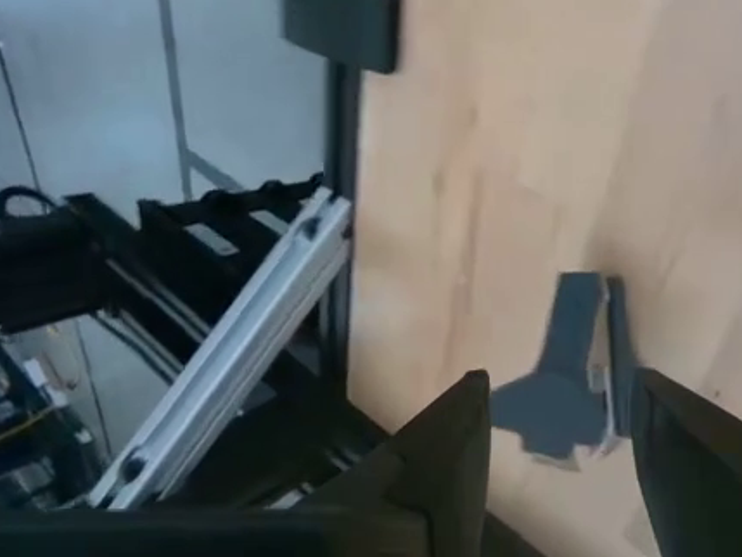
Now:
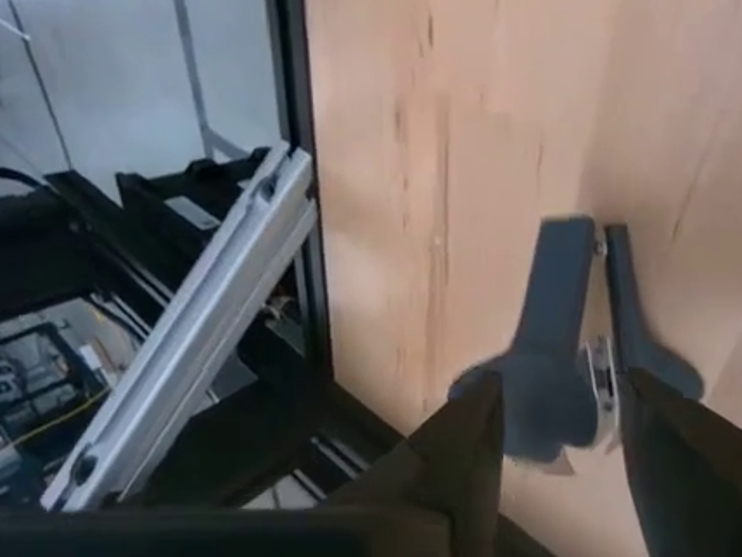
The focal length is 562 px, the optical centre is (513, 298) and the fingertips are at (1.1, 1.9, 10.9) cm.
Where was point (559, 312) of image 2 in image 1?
[578, 344]
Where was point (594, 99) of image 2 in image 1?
[603, 186]
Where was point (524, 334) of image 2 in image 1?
[548, 360]
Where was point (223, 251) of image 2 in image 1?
[268, 280]
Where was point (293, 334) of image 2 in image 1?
[309, 356]
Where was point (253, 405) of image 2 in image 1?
[274, 418]
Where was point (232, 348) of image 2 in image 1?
[268, 365]
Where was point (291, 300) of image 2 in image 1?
[310, 324]
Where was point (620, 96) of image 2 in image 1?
[623, 185]
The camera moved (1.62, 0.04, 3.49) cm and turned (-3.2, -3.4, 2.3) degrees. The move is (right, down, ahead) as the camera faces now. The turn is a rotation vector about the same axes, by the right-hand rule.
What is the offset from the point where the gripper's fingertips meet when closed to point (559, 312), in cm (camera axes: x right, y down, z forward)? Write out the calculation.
Same point in image 1: (578, 344)
Lens distortion: small
Without the rotation = (578, 344) rotated by (3.2, 3.4, -2.3) degrees = (613, 309)
Disparity in x = 613 - 559 = 54 px
Pixels from centre = 613 - 513 = 100 px
Depth = (focal length · move right - pixels from centre · move ahead) / disparity = (562 · 1.62 - 100 · 3.49) / 54 = (910.44 - 349) / 54 = 561.44 / 54 = 10.4 cm
Right of the camera = (x - centre x) · depth / focal length = (559 - 513) · 10.4 / 562 = 0.9 cm
Down from the camera = (y - centre y) · depth / focal length = (312 - 298) · 10.4 / 562 = 0.3 cm
Offset = (right, down, depth) - fingertips = (0.9, 0.3, 10.4) - (1.1, 1.9, 10.9) = (-0.2, -1.6, -0.5) cm
Between the fingers? maybe
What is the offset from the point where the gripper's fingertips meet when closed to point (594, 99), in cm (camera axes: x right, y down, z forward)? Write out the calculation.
Same point in image 1: (603, 186)
Lens distortion: small
Without the rotation = (603, 186) rotated by (3.2, 3.4, -2.3) degrees = (634, 147)
Disparity in y = 147 - 99 = 48 px
Pixels from centre = 147 - 298 = -151 px
Depth = (focal length · move down - pixels from centre · move ahead) / disparity = (562 · 0.04 - (-151) · 3.49) / 48 = (22.48 - (-526.99)) / 48 = 549.47 / 48 = 11.4 cm
Right of the camera = (x - centre x) · depth / focal length = (594 - 513) · 11.4 / 562 = 1.6 cm
Down from the camera = (y - centre y) · depth / focal length = (99 - 298) · 11.4 / 562 = -4.0 cm
Offset = (right, down, depth) - fingertips = (1.6, -4.0, 11.4) - (1.1, 1.9, 10.9) = (0.5, -5.9, 0.5) cm
Between the fingers? no
